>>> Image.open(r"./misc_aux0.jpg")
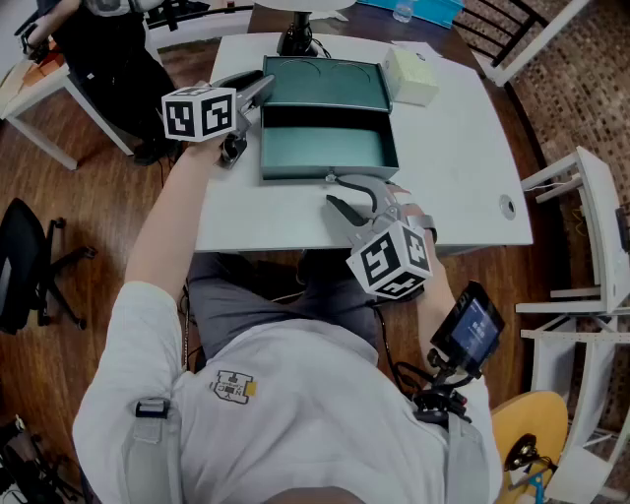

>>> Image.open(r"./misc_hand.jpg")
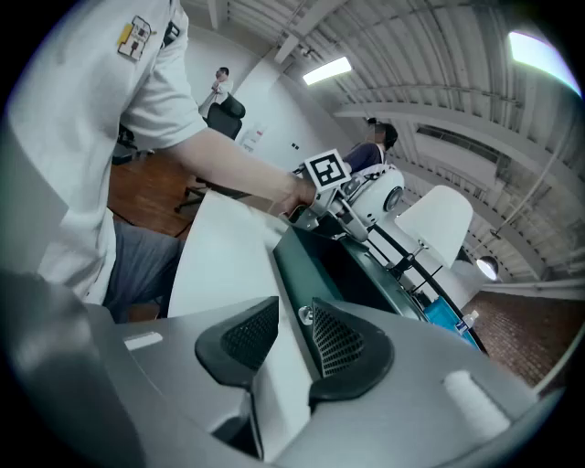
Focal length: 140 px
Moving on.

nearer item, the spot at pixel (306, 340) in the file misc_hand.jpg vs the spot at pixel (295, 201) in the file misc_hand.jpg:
spot at pixel (306, 340) in the file misc_hand.jpg
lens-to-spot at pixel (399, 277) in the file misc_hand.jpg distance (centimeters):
35.3
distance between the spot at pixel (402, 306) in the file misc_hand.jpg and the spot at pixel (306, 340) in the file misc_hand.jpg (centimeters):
15.6
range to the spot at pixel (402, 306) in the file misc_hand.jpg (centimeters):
16.4
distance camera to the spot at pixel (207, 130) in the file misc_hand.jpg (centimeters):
19.7
